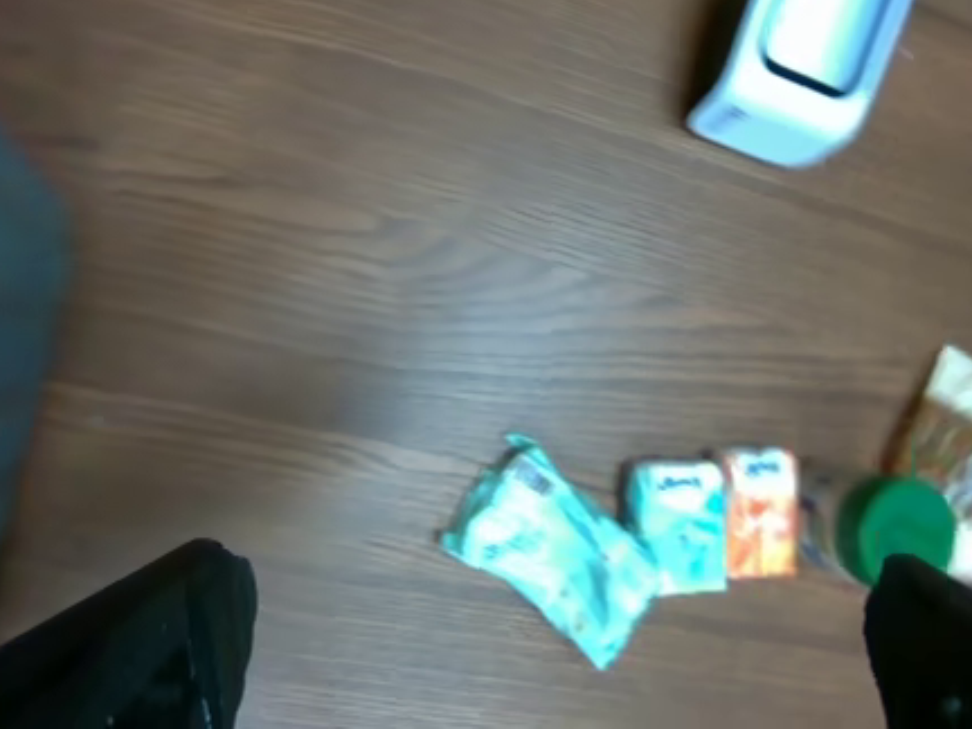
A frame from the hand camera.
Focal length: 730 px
Which direction of camera yaw, left or right, would take the snack bag at (759, 466) farther from the middle of the image? Answer: left
Would the NumPy slice img[:, :img.shape[1] // 2] include the snack bag at (759, 466)? Answer: no
